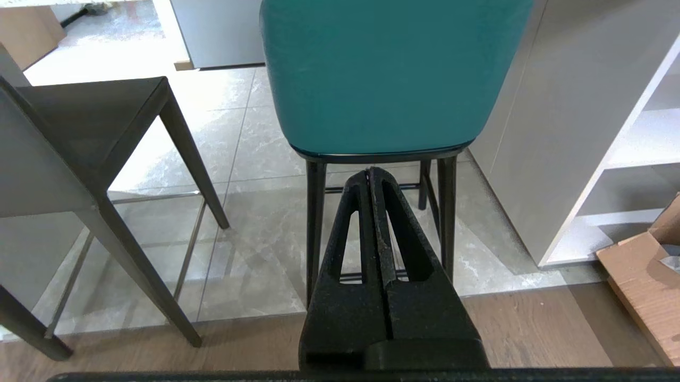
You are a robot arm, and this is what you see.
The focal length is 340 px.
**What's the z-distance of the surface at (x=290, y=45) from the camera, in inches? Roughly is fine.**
About 18 in.

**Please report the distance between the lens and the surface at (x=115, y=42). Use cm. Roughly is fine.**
About 264 cm.

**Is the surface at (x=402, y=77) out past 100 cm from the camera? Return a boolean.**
False

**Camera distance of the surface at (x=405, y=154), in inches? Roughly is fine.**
About 24 in.

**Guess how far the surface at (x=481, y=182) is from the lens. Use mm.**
About 1333 mm.

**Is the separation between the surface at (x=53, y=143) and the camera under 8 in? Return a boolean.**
False

